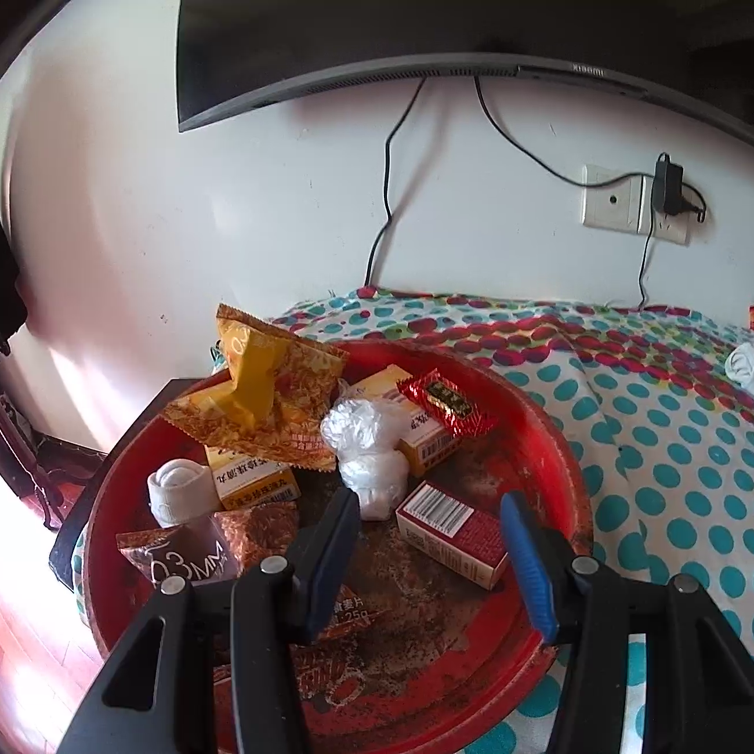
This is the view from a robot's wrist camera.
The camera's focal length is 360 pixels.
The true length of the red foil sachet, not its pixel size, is 62mm.
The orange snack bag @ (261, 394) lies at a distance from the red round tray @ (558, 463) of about 182mm.
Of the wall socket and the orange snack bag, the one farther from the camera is the wall socket.
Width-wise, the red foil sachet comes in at 25mm.
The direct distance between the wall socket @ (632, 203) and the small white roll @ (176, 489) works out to 561mm.
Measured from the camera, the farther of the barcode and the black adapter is the black adapter.
